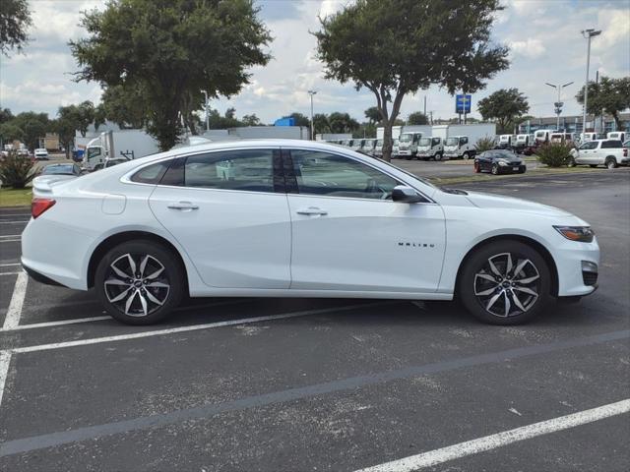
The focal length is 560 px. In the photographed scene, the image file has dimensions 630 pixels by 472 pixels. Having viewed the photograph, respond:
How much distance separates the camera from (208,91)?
2916 centimetres

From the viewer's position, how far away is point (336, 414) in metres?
3.20

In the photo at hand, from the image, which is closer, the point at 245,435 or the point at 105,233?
the point at 245,435

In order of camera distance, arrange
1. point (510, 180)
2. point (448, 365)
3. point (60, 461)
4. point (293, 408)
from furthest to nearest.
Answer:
point (510, 180) → point (448, 365) → point (293, 408) → point (60, 461)

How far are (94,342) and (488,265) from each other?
3.23 m

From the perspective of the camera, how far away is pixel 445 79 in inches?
961

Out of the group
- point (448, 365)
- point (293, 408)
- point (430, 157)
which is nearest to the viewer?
point (293, 408)

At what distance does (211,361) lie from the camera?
398cm

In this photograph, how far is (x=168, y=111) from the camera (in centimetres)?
2539

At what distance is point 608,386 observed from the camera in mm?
3580

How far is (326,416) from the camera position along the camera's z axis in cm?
317

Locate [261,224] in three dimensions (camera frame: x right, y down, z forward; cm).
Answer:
(-43, -9, 452)

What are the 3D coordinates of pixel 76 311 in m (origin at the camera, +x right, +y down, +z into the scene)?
(-2.21, 0.70, 5.16)

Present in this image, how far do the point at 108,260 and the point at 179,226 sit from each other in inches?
25.4

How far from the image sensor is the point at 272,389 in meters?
3.52

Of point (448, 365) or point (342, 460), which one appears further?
point (448, 365)

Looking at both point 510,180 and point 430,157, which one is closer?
point 510,180

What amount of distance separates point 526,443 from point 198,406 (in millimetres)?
1827

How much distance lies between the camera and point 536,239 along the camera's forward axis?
460cm

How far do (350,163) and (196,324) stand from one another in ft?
6.24

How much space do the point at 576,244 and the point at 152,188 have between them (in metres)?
3.56

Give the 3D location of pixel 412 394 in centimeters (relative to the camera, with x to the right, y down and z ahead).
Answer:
(60, 98, 344)

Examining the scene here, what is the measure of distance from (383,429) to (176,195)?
2.58 meters
